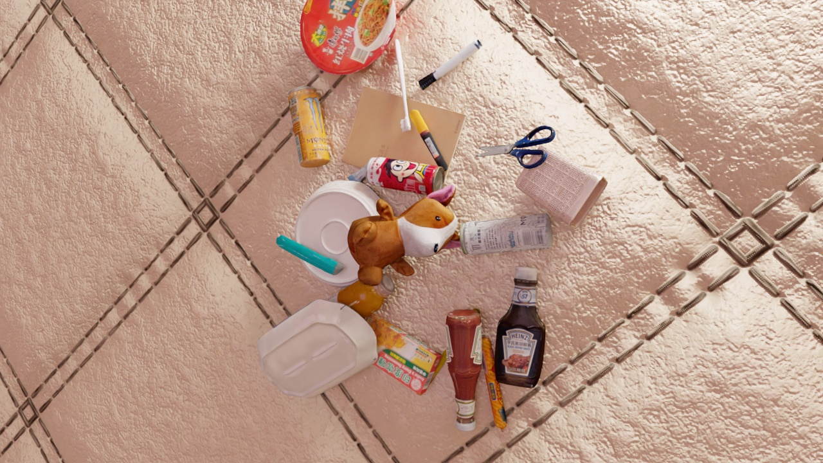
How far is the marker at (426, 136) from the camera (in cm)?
104.4
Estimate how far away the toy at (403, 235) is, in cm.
98.6
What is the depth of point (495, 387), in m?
0.992
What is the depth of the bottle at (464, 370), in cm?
99.6
